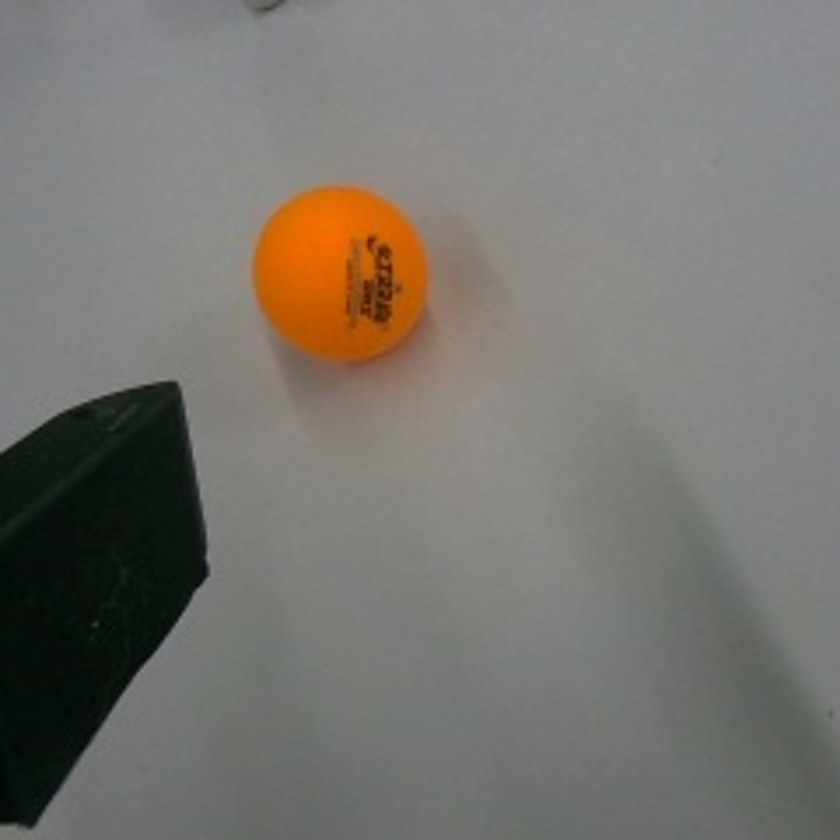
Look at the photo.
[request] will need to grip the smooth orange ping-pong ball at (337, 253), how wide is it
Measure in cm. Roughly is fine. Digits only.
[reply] 4
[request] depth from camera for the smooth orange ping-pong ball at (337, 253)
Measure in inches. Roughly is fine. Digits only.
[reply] 6
